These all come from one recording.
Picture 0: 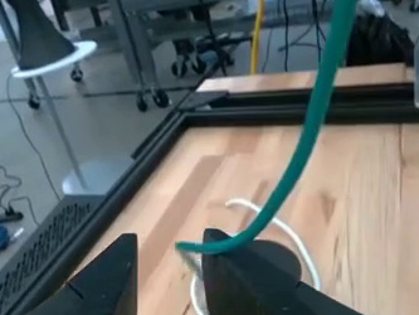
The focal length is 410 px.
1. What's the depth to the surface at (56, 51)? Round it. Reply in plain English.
In camera coordinates, the surface at (56, 51) has a depth of 65 inches.
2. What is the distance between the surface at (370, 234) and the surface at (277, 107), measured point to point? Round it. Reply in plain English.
distance from the surface at (370, 234) to the surface at (277, 107) is roughly 9 inches
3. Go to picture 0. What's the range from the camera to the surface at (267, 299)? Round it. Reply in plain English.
The surface at (267, 299) sits 3 inches from the camera.
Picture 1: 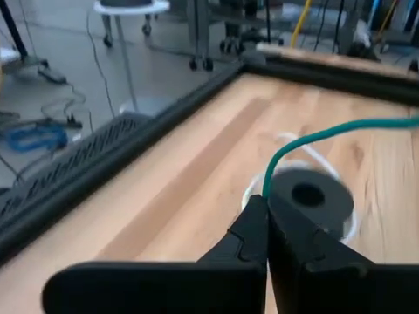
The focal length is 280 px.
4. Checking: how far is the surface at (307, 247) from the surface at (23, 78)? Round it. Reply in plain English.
The surface at (307, 247) and the surface at (23, 78) sit about 115 inches from each other.
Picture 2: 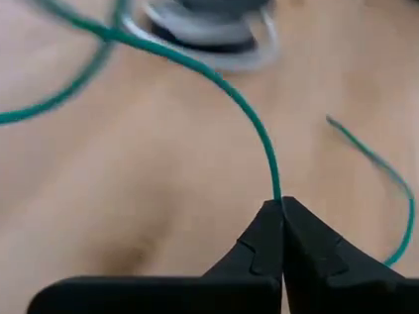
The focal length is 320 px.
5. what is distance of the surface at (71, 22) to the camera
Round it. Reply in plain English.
The z-distance from the camera to the surface at (71, 22) is 7 inches.
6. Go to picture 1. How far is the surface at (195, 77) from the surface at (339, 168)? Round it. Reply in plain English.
Going straight from the surface at (195, 77) to the surface at (339, 168) covers 89 inches.
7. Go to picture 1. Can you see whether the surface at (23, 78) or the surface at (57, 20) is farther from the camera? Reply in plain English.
Of the surface at (23, 78) and the surface at (57, 20), the one farther from the camera is the surface at (57, 20).
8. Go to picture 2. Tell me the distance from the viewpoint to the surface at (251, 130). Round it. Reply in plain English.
The picture puts the surface at (251, 130) at a depth of 6 inches.
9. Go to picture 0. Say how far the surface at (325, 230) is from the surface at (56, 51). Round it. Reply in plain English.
The segment joining the surface at (325, 230) and the surface at (56, 51) has a length of 61 inches.
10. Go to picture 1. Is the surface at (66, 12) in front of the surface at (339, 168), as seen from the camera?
No.
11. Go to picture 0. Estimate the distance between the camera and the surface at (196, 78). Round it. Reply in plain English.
The surface at (196, 78) lies at roughly 114 inches from the camera.
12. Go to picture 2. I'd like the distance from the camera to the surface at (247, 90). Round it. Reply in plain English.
The surface at (247, 90) sits 7 inches from the camera.
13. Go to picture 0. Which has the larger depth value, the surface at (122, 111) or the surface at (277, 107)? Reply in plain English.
Comparing how far the surface at (122, 111) and the surface at (277, 107) are from the camera, the farther is the surface at (122, 111).
